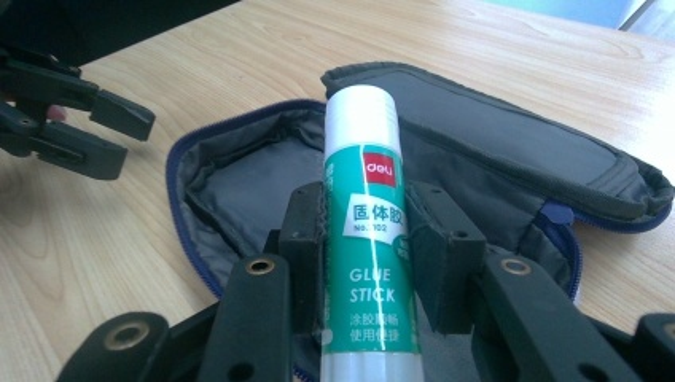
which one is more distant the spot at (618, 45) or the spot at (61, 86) the spot at (618, 45)
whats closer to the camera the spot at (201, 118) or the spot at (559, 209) the spot at (559, 209)
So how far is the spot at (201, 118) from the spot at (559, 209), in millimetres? roughly 274 millimeters
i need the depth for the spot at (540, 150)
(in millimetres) roughly 190 millimeters
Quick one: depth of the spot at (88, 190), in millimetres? roughly 255 millimeters
